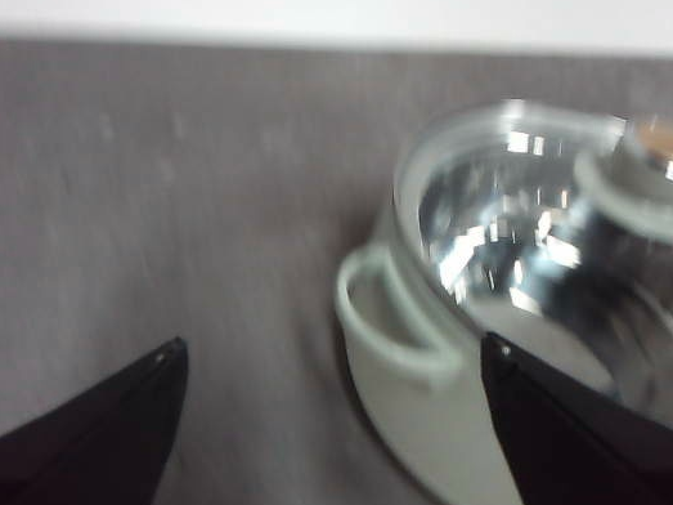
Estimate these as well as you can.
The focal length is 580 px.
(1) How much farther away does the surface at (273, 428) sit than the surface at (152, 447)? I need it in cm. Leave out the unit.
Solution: 23.5
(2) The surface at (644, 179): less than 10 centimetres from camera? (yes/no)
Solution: no
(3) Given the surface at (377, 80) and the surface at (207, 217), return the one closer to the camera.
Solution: surface at (207, 217)
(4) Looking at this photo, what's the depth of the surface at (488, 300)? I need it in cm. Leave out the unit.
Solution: 43.0
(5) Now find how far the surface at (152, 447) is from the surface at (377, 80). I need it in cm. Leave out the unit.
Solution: 62.9
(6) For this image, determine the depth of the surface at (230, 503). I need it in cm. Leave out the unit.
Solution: 31.0
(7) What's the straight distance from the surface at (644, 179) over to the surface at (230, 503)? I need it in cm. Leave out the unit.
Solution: 25.7
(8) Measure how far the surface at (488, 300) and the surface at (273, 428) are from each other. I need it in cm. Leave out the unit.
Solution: 18.4
